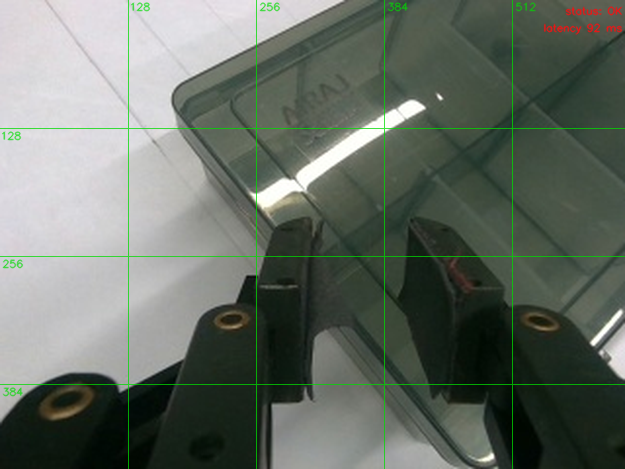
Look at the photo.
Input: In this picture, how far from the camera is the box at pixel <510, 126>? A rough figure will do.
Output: 6 inches
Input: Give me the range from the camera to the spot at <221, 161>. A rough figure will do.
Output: 5 inches
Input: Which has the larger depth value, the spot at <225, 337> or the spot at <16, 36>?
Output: the spot at <16, 36>
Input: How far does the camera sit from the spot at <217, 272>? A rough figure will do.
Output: 6 inches
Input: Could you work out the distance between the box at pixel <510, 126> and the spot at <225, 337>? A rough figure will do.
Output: 5 inches
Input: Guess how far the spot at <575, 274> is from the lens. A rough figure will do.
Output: 6 inches
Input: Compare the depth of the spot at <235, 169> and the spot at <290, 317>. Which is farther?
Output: the spot at <235, 169>
